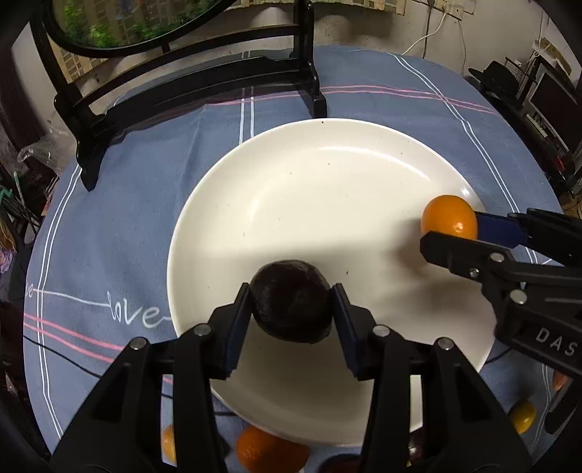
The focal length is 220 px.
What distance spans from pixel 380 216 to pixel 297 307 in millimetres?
111

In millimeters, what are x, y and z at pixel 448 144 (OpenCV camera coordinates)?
(196, -106, 211)

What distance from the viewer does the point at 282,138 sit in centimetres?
18.6

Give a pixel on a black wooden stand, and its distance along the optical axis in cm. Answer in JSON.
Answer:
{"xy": [204, 83], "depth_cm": 23.1}

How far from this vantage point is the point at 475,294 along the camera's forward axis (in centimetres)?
12.6

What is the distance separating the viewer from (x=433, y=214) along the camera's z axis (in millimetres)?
107

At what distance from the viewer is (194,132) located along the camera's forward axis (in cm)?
23.7

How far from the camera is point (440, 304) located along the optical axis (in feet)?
0.44

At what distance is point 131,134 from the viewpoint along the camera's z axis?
0.831 feet

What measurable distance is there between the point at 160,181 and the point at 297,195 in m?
0.14

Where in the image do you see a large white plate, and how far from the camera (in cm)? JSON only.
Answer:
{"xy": [327, 175], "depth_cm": 18.8}

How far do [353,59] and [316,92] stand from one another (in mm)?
187

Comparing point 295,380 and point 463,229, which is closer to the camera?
point 463,229

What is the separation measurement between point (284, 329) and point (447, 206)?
0.11 metres

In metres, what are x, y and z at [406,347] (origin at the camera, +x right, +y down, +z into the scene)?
(0.040, 0.041, 0.062)

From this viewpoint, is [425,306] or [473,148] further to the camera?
[473,148]

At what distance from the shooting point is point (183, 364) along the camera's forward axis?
0.06 metres

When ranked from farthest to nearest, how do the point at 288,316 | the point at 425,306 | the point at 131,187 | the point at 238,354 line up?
1. the point at 131,187
2. the point at 425,306
3. the point at 288,316
4. the point at 238,354

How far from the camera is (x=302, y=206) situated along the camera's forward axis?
0.583 ft

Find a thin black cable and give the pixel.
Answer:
[65, 358]
